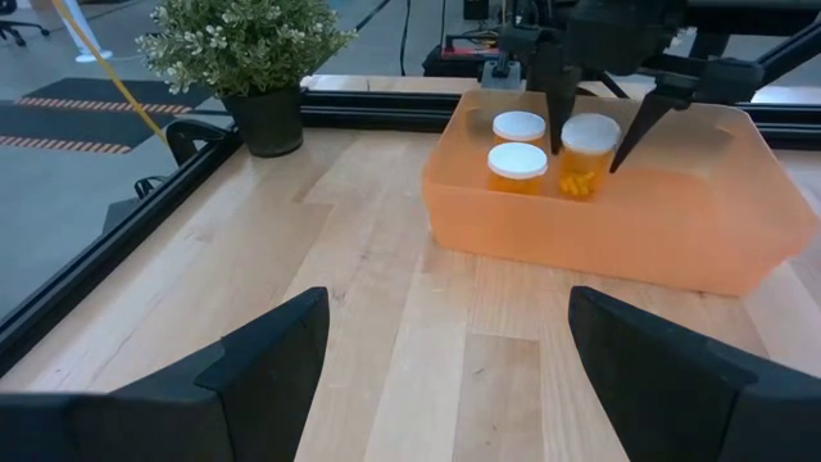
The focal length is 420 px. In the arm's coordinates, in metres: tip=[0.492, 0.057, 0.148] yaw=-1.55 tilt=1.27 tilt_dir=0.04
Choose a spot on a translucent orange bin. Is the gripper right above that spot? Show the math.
Translucent orange bin: at (667, 225)
Where the gripper would land: below the image
Offset right in the image ≈ 0.147 m
Offset up in the image ≈ 0.138 m
Image right, in the arm's axes = (cos(yaw), sin(yaw)) = (cos(-1.55), sin(-1.55)) = (0.021, -1.000)
Image up, in the arm's axes = (-sin(yaw), cos(yaw)) = (1.000, 0.021)
Move = offset right · image right + offset up · image up = 0.147 · (0.021, -1.000) + 0.138 · (1.000, 0.021) = (0.141, -0.144) m
Goal = tip + move = (0.492, 0.057) + (0.141, -0.144) = (0.633, -0.087) m
Length of the move = √(0.141² + (-0.144)²) = 0.202 m
Lined up (within 0.02 m)? 0.202 ≥ 0.02, so no
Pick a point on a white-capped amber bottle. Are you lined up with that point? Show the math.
White-capped amber bottle: at (589, 153)
Where the gripper would land: below the image
Offset right in the image ≈ 0.132 m
Offset up in the image ≈ 0.243 m
Image right, in the arm's axes = (cos(yaw), sin(yaw)) = (cos(-1.55), sin(-1.55)) = (0.021, -1.000)
Image up, in the arm's axes = (-sin(yaw), cos(yaw)) = (1.000, 0.021)
Move = offset right · image right + offset up · image up = 0.132 · (0.021, -1.000) + 0.243 · (1.000, 0.021) = (0.246, -0.127) m
Goal = tip + move = (0.492, 0.057) + (0.246, -0.127) = (0.738, -0.070) m
Length of the move = √(0.246² + (-0.127)²) = 0.277 m
Lined up (within 0.02 m)? 0.277 ≥ 0.02, so no
